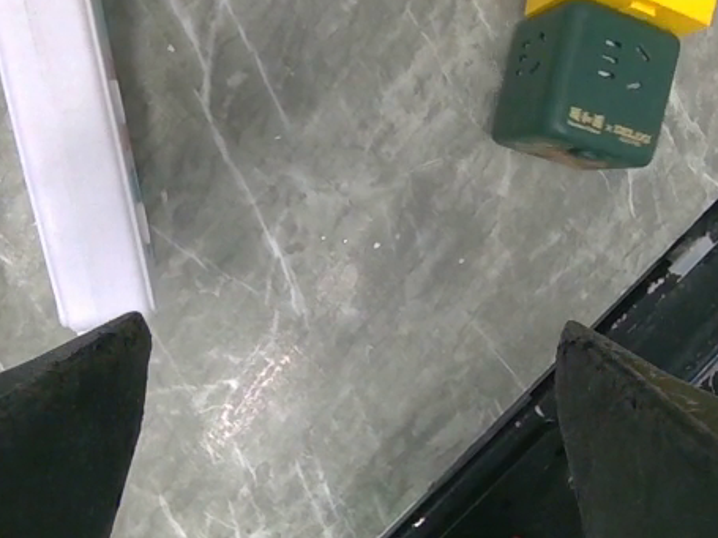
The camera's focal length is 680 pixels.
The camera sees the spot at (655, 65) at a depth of 27.4 cm.
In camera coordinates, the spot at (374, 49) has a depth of 30.5 cm.
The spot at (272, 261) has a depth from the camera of 31.7 cm.
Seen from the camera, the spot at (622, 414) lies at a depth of 10.6 cm.
